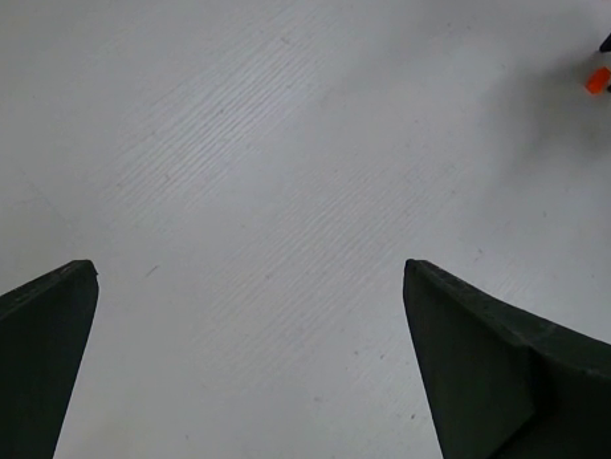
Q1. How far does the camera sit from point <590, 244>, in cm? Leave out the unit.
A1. 44.7

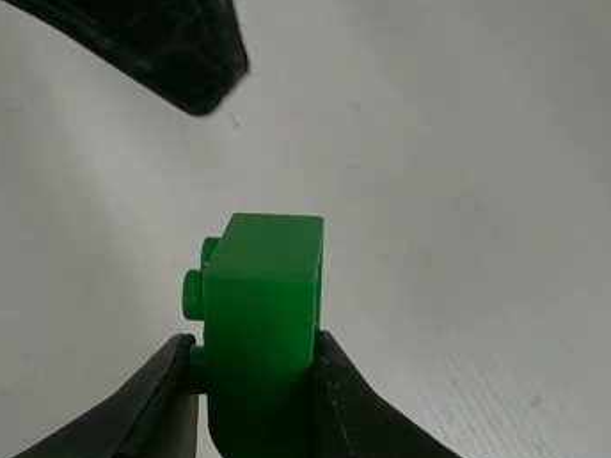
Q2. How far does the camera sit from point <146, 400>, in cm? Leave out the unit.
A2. 10.2

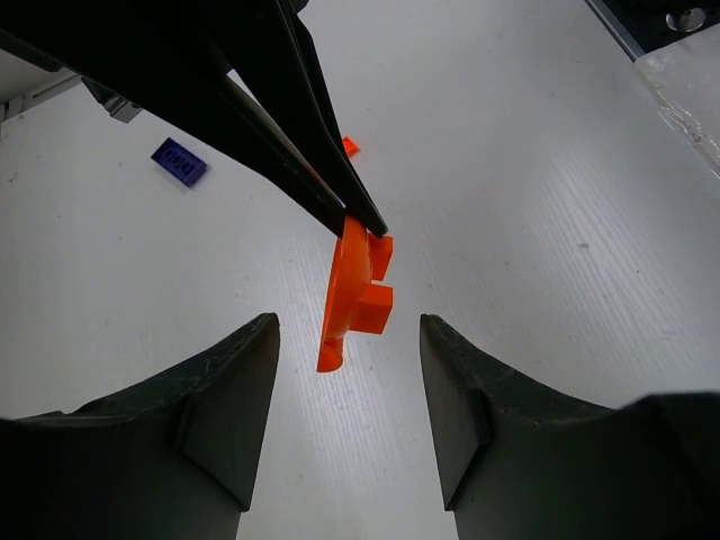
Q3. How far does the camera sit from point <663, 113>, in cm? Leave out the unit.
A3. 36.2

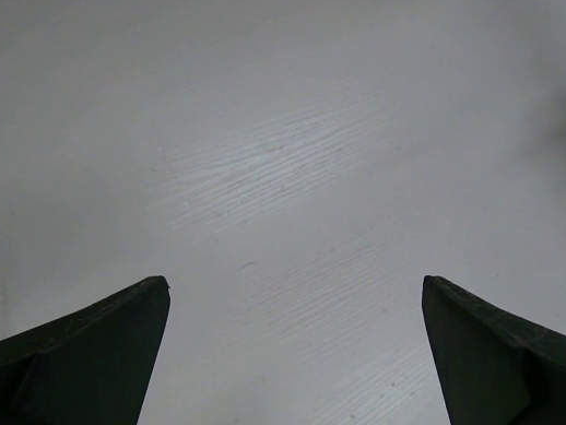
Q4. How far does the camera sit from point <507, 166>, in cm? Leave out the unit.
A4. 41.9

